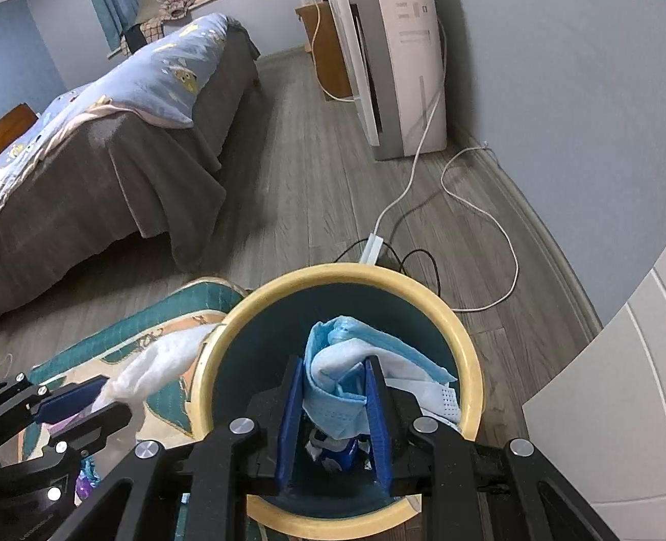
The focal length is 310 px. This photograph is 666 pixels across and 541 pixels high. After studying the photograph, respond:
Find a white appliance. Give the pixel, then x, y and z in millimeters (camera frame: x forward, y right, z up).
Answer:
(399, 55), at (652, 168, 553)

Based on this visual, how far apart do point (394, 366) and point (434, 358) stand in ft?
0.634

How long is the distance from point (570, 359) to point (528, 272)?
0.201 meters

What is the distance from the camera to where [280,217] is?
839 mm

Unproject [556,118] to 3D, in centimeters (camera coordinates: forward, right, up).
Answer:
(38.5, 37.3, 26.5)

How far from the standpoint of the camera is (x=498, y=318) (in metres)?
0.517

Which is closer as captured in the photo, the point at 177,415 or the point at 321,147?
the point at 177,415

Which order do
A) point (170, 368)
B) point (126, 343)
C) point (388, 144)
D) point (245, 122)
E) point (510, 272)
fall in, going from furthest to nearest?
point (245, 122), point (388, 144), point (510, 272), point (126, 343), point (170, 368)

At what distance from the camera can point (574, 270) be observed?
0.448m

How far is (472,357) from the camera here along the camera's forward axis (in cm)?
23.6

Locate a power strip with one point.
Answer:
(374, 249)

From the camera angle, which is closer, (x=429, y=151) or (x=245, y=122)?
(x=429, y=151)

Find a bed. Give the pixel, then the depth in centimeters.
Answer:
[98, 162], 56.8 centimeters

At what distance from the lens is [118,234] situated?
71.6 cm

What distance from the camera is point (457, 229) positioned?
67.1cm

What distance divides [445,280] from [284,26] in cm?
295.1

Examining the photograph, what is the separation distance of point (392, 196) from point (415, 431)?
763 mm

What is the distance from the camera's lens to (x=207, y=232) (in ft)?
2.731

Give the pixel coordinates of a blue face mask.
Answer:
(353,361)

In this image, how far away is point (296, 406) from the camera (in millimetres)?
92

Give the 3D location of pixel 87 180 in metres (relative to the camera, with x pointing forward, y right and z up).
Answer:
(0.598, -0.628, 0.243)
